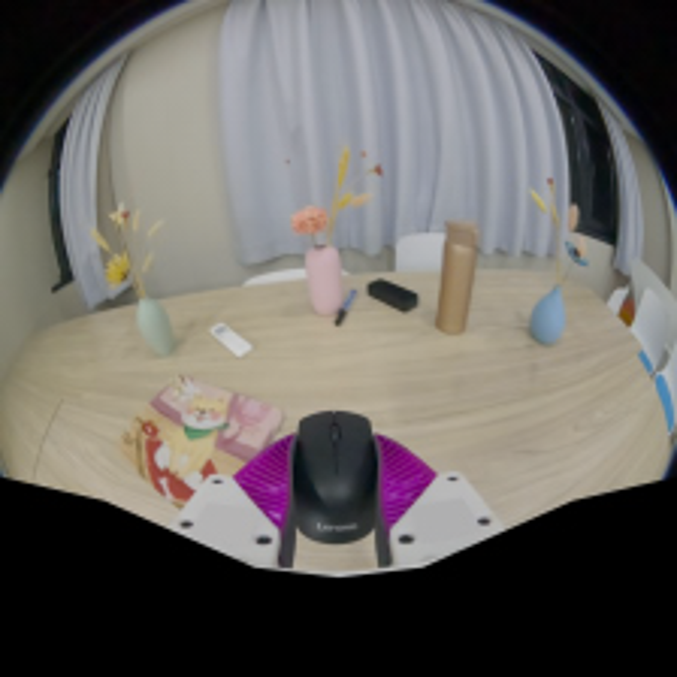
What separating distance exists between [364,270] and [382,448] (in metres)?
1.123

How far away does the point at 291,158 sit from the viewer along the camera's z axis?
32.74 inches

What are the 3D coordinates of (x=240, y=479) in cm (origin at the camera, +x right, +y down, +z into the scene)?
(-4.2, 6.0, 9.6)

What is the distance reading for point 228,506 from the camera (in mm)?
76

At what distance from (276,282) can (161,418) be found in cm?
50.8

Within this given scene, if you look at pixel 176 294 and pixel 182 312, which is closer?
pixel 182 312

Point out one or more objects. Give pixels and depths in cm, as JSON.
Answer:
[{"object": "round wooden table", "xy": [424, 379], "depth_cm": 40.4}, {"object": "grey curtain", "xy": [364, 122], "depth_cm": 69.7}, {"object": "black computer mouse", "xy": [333, 476], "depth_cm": 10.8}, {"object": "tan cylinder", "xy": [457, 279], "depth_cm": 42.5}, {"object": "blue vase", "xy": [548, 312], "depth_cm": 39.3}]

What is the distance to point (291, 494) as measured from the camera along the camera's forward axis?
0.293 ft

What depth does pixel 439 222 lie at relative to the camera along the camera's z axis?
1020 mm

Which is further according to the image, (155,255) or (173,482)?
(155,255)

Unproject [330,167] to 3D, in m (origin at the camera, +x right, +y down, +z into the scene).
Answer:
(-0.031, -0.651, 0.864)

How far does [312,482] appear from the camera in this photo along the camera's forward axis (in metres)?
0.106

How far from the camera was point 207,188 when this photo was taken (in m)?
0.893

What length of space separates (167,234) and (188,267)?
0.207 m

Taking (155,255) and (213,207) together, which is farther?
(155,255)

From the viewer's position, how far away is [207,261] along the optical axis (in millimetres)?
1093

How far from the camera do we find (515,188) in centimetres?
85.4

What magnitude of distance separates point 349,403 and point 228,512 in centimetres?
31.2
